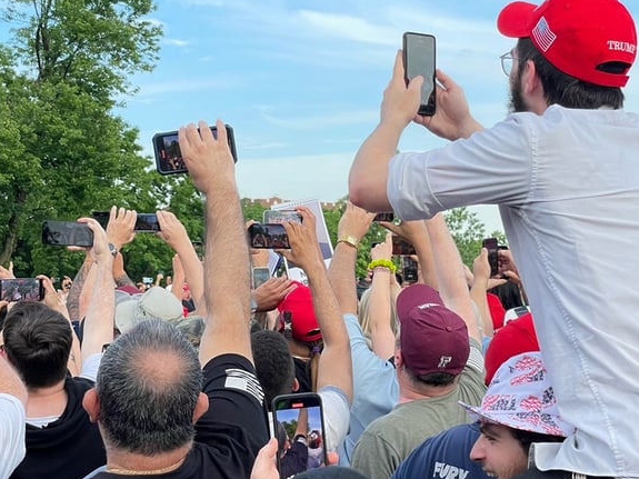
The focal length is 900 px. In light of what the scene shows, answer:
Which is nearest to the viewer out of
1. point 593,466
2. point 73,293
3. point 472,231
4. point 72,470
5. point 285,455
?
point 593,466

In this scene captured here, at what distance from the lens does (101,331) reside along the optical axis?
4.58 metres

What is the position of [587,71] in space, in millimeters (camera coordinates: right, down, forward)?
(710, -445, 2358)

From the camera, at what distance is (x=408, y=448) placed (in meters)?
3.66

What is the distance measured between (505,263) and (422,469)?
4216mm

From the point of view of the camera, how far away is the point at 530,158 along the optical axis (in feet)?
7.18

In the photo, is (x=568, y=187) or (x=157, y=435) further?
(x=157, y=435)

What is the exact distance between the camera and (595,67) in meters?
2.35

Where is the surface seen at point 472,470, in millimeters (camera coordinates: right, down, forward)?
(527, 794, 3080)

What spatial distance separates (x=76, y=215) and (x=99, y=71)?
249 inches

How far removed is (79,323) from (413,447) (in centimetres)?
377

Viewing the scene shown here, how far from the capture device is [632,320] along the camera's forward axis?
2092 mm

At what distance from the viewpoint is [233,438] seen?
2.90 meters

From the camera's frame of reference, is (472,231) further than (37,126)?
Yes

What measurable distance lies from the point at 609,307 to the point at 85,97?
123 ft

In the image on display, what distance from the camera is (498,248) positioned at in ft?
23.0

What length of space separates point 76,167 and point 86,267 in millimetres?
33165

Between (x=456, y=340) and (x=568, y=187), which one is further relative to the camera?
(x=456, y=340)

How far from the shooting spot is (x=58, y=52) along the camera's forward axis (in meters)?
39.3

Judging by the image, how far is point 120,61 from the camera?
40.2 m

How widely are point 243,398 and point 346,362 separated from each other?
0.88 m

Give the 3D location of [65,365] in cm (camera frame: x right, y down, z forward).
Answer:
(-113, 56, 407)

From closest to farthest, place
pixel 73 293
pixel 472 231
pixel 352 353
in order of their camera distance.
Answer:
pixel 352 353 → pixel 73 293 → pixel 472 231
